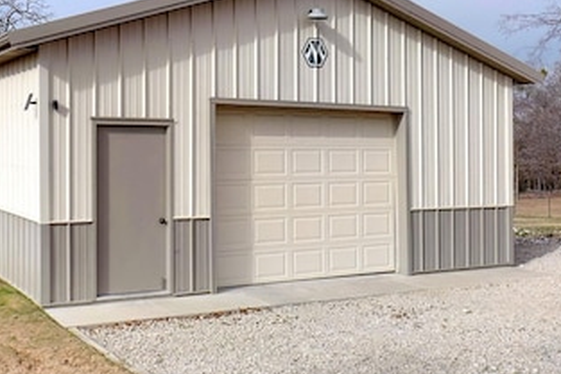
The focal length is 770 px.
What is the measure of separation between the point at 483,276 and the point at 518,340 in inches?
139

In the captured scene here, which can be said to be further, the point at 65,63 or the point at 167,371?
the point at 65,63

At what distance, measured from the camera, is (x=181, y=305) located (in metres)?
8.37

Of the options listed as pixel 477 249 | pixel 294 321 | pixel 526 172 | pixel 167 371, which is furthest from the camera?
pixel 526 172

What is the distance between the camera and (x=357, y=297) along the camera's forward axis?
907 centimetres

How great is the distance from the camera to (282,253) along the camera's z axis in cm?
973

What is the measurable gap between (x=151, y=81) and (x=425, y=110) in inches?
154

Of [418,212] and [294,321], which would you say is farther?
[418,212]

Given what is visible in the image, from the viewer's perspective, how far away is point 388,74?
1010 cm

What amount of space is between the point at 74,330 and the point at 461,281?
5.07 meters

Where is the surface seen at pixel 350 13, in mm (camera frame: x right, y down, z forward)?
(899, -2236, 9794)

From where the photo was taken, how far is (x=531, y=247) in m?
13.6

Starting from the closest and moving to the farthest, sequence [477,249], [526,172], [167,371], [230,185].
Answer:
[167,371]
[230,185]
[477,249]
[526,172]

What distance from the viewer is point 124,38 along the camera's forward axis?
8.28 meters

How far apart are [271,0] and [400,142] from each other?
8.59 ft

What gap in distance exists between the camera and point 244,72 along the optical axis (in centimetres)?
908

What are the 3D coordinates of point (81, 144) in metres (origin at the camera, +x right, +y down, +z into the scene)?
(-2.11, -0.46, 8.14)

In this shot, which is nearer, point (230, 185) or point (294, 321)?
point (294, 321)

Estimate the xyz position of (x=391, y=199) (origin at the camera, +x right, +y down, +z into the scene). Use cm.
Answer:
(151, 16, 1054)

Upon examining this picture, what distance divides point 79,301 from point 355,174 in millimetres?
3927

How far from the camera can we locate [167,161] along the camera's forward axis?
859 centimetres

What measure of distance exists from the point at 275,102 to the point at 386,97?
166cm

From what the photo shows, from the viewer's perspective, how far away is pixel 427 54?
1043 centimetres
